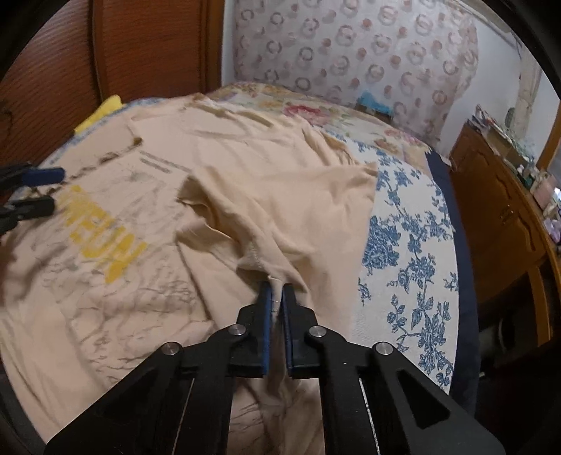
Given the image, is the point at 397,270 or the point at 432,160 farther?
the point at 432,160

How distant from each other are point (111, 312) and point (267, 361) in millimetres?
117

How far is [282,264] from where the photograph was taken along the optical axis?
136mm

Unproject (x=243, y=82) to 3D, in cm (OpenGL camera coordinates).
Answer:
(-21.4, 101.8, -120.5)

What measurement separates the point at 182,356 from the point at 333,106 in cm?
144.7

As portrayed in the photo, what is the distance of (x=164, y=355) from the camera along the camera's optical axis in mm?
60

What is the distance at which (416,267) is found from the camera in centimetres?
16.4

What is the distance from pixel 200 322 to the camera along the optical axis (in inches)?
4.70

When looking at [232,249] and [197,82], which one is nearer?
[232,249]

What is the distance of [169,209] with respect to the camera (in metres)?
0.18

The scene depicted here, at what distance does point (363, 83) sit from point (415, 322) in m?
2.04

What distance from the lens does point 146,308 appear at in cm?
11.9

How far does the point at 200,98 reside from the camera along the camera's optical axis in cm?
34.5

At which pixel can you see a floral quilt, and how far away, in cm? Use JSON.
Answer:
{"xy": [403, 245], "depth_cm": 17.8}

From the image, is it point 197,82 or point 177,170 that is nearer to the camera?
point 177,170

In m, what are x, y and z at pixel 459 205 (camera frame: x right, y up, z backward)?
(1.395, 0.204, -1.175)

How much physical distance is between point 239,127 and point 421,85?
6.355ft

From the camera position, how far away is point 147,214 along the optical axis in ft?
0.56
